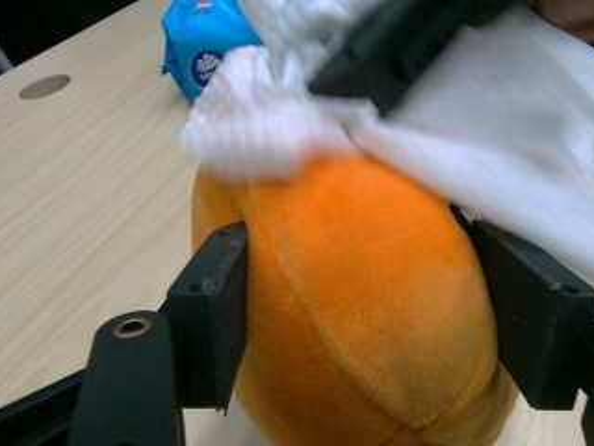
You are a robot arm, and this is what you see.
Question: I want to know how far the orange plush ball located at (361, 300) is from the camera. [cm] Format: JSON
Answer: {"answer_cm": 8}

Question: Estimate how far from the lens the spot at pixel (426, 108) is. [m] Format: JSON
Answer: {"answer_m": 0.11}

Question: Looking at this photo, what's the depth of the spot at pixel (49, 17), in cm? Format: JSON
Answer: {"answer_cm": 162}

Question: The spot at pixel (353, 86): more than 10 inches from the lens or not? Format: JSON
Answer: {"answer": false}

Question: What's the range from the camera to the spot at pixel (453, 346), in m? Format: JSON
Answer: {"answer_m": 0.08}

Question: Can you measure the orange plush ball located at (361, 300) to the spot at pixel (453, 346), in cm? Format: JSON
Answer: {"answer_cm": 2}

